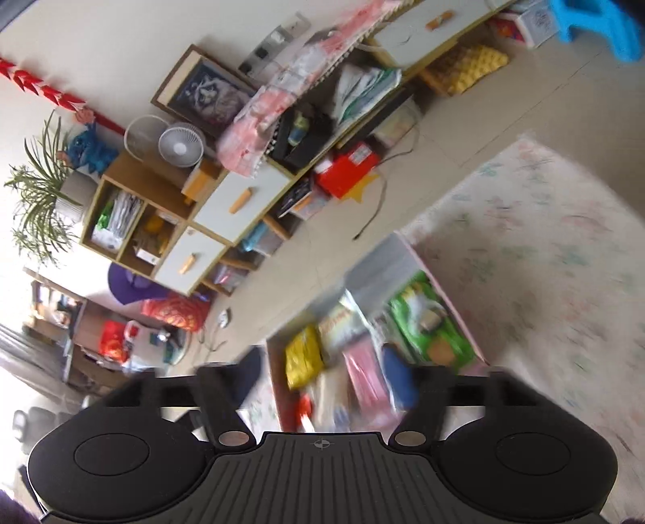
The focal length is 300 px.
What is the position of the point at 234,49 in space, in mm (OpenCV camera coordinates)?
(-314, -810, 805)

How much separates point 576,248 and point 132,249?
4.530 ft

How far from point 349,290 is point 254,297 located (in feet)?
2.915

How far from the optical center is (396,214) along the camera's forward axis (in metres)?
0.836

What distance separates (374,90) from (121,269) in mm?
1276

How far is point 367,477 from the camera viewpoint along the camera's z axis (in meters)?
0.046

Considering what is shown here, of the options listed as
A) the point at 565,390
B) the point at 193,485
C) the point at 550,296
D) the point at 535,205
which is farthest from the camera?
the point at 535,205

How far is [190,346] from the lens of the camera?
59.48 inches

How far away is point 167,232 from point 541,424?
4.318 feet

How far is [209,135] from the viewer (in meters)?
0.987

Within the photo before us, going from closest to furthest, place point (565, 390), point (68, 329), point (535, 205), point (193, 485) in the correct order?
point (193, 485) < point (565, 390) < point (535, 205) < point (68, 329)

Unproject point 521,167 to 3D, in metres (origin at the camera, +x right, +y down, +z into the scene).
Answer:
(0.236, -0.132, 0.284)

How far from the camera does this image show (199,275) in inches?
47.15

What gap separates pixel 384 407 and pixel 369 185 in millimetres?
831

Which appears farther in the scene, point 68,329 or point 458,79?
point 68,329

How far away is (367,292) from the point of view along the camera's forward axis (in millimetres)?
377

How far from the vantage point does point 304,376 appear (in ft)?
1.130

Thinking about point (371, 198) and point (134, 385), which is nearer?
point (134, 385)

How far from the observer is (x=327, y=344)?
0.365 m

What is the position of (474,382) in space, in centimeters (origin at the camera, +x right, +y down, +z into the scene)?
(4.6, 3.2, 7.9)

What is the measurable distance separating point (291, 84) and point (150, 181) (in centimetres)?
61.3

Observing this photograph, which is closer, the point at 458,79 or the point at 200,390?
the point at 200,390

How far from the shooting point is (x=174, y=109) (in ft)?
2.924
